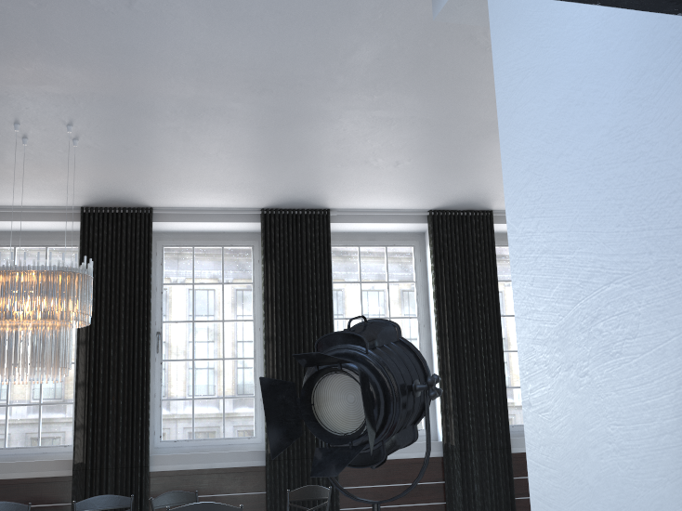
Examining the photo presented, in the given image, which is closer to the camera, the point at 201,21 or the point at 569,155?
the point at 569,155

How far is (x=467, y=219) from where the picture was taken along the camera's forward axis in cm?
762

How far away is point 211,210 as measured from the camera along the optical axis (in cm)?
730

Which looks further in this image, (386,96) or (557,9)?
(386,96)

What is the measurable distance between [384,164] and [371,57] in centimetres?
182

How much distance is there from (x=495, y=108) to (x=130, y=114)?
7.64 ft

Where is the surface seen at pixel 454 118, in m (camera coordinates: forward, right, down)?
(5.47, 0.76, -0.91)

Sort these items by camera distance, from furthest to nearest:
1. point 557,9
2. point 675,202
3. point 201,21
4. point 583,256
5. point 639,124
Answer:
point 201,21 → point 557,9 → point 583,256 → point 639,124 → point 675,202

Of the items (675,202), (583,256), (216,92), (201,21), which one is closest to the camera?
(675,202)

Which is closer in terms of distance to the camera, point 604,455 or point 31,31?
point 604,455

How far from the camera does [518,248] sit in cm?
275

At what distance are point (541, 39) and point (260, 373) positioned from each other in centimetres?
531

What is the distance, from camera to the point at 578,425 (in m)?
2.36

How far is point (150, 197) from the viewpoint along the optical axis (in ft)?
22.7

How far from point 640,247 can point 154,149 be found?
435 cm

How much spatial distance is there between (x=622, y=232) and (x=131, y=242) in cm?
560

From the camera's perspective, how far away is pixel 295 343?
7168 millimetres

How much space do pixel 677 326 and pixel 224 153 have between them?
14.6 ft

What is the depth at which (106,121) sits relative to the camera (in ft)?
17.5

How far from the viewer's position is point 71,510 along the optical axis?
6.64 meters

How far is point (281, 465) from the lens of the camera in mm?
6897

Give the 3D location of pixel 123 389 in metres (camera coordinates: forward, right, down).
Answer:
(6.87, -1.80, 1.11)

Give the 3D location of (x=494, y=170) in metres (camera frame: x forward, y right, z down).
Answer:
(6.55, 1.23, -0.68)
